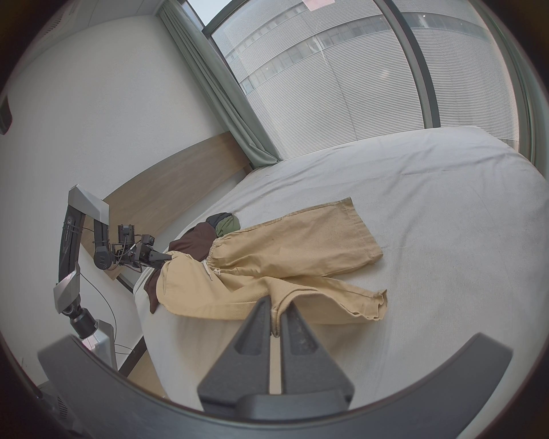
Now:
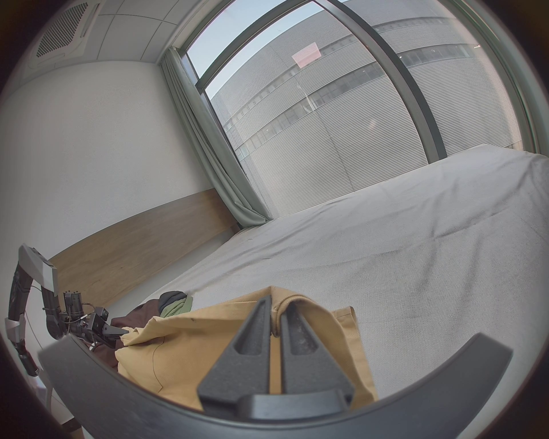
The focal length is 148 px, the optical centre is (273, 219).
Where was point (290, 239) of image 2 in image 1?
[306, 172]
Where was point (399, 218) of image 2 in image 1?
[383, 162]
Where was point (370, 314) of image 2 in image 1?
[360, 201]
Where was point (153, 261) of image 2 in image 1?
[184, 199]
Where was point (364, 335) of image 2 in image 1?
[357, 208]
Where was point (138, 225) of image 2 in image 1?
[166, 169]
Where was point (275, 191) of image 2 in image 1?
[286, 135]
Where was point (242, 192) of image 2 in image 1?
[256, 135]
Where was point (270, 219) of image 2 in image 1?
[280, 159]
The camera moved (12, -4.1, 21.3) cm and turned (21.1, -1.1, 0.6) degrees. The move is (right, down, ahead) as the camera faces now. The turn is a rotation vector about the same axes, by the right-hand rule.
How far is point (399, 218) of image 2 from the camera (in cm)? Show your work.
Match in image 1: (383, 162)
Lens distortion: too large to triangulate
Estimated depth ≈ 31.8 cm
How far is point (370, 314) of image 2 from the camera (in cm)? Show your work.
Match in image 1: (360, 201)
Lens distortion: too large to triangulate
Estimated depth ≈ 15.4 cm
